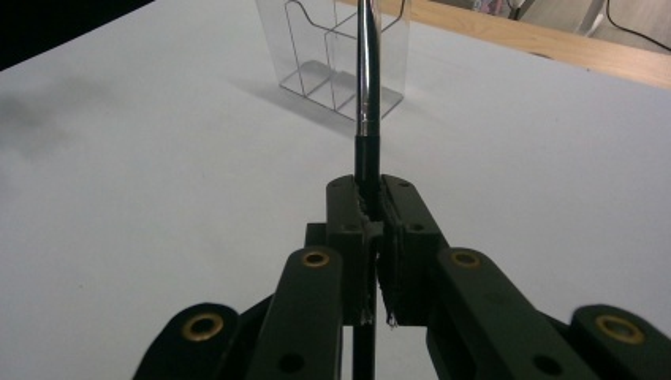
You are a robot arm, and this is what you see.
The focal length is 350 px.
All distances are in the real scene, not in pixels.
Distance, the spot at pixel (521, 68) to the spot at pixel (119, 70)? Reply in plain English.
Just about 467 millimetres.
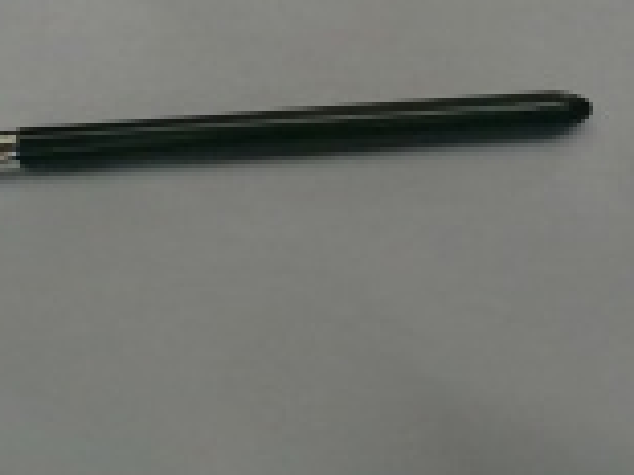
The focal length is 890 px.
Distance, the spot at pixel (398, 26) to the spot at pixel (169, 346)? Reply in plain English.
Just about 76 millimetres.
